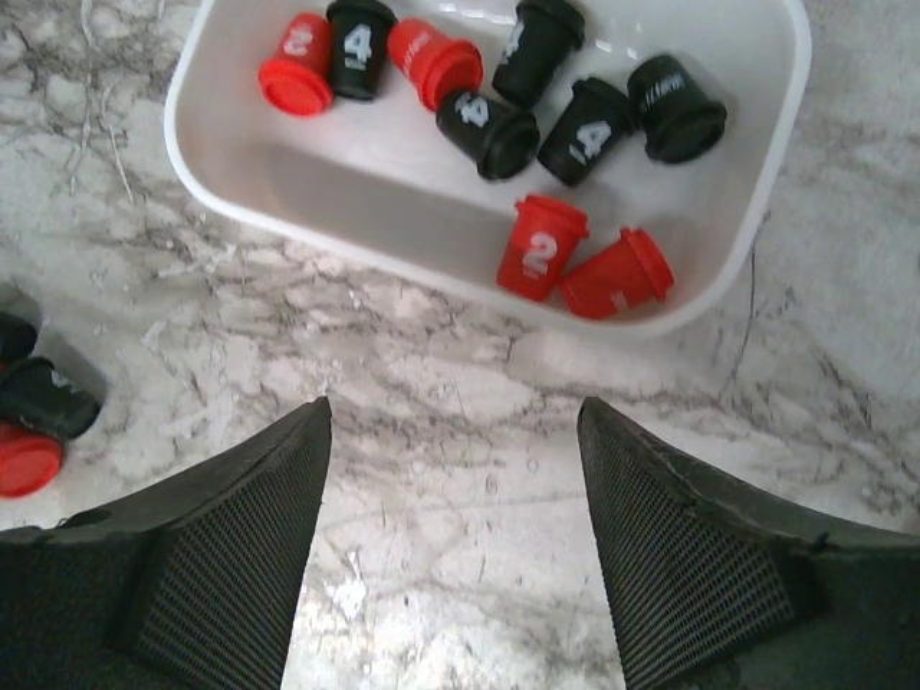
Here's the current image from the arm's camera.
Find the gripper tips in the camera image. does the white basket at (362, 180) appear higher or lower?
Higher
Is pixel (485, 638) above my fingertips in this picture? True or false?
False
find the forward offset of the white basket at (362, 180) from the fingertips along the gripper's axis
17.0 cm
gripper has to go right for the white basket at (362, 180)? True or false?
False
